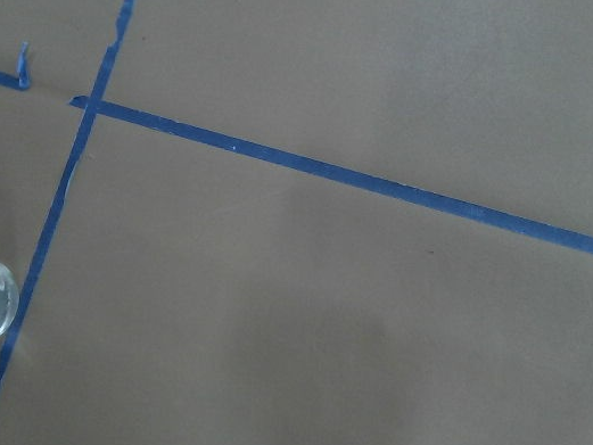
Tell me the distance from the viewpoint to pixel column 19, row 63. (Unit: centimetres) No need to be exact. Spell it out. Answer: forty-one centimetres
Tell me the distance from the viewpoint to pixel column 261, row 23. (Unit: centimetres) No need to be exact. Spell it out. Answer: thirty-eight centimetres
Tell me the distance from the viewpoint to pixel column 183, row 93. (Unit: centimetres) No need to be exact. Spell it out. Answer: thirty-eight centimetres
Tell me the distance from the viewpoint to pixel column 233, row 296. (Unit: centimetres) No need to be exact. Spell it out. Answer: thirty-six centimetres
